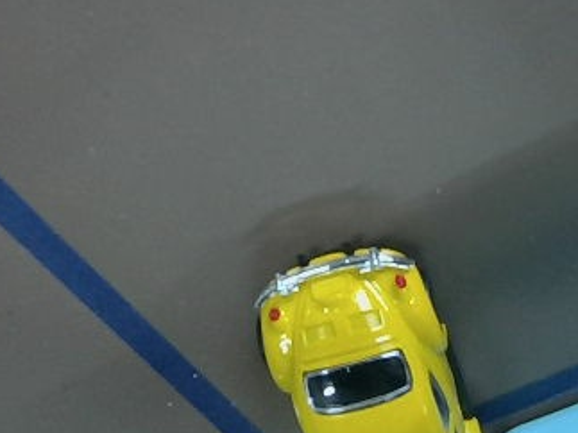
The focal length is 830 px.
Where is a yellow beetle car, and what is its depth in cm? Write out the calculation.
Position in the image: (355, 340)
Opposite edges: (298, 420), (450, 367)
Span in the image = √((450 - 298)² + (420 - 367)²) = 161 px
Actual span ≈ 4.2 cm
Depth = focal length · actual span / span in the image = 830 · 4.2 / 161 = 21.7 cm
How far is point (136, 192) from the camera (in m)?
0.206
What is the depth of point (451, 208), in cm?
21.4
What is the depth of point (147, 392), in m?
0.246
